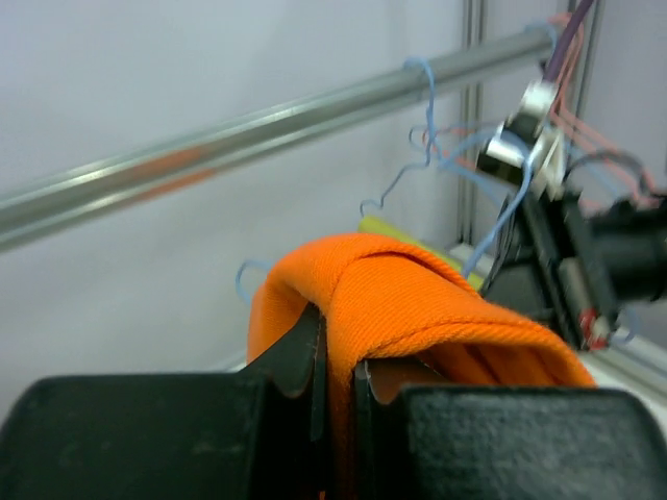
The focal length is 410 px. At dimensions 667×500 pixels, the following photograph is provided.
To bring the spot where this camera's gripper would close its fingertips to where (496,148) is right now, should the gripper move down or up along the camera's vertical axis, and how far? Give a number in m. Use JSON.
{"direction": "up", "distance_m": 0.089}

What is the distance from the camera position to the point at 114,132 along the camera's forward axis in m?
0.509

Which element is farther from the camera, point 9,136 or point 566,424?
point 9,136

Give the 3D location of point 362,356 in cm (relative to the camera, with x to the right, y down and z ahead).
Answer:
(0.5, 2.1, 8.1)

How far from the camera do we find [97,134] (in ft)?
1.641

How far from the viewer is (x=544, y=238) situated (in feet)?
0.779

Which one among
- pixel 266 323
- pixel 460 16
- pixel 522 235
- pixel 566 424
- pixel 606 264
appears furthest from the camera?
pixel 460 16

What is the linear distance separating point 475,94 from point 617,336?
19.96 inches

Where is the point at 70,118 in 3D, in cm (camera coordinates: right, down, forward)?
(-31.8, -15.7, 47.7)

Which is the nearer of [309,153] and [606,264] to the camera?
[606,264]

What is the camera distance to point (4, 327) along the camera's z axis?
551 mm

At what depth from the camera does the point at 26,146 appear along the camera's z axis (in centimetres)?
46.7

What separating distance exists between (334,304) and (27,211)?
10.02 inches

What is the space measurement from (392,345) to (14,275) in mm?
622

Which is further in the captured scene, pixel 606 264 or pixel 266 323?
pixel 606 264

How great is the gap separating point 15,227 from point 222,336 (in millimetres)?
532

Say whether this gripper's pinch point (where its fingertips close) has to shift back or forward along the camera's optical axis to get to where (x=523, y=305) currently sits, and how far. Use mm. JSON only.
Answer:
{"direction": "forward", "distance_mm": 94}

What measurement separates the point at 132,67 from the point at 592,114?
26.45 inches

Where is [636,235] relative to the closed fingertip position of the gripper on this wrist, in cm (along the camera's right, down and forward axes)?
(16.9, -2.8, 8.0)

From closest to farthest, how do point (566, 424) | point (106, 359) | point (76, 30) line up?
point (566, 424) < point (76, 30) < point (106, 359)

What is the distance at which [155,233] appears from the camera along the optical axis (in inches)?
23.96

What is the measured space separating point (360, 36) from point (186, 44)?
26.7 centimetres

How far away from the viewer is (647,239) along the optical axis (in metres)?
0.227

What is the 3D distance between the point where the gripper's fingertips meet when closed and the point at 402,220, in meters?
0.758

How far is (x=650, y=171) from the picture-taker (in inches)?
23.75

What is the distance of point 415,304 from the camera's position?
90mm

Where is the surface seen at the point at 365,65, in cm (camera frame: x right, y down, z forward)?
(4.3, -30.1, 65.7)
